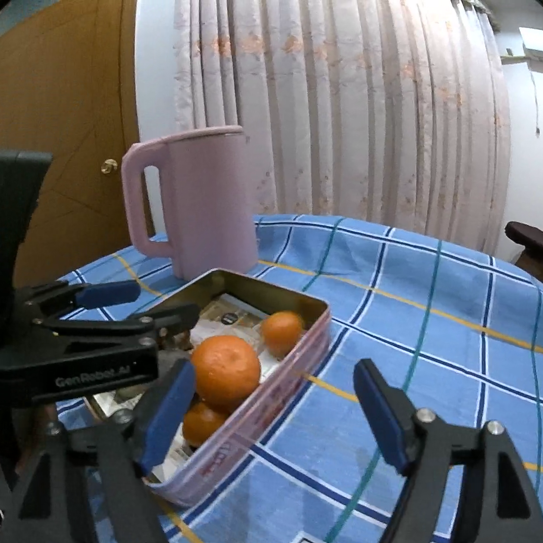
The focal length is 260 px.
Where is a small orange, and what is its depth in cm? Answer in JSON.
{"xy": [281, 329], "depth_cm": 22.1}
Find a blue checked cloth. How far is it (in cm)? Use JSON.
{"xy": [475, 354], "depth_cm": 20.9}
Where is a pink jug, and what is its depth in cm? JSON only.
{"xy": [202, 170], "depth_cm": 29.5}
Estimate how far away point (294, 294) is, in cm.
25.0
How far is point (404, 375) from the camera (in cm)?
20.5
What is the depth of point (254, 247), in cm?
40.0
